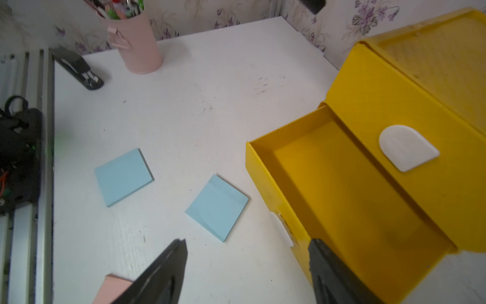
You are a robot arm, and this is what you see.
What is the forward (approach-axis) distance from the jaw tips to the blue note at pixel column 216, row 207, in centimetres? No need to be exact. Format: JSON
Answer: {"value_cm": 16}
To center the gripper on the blue note at pixel column 216, row 207, go left or right? Format: JSON
Answer: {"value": "left"}
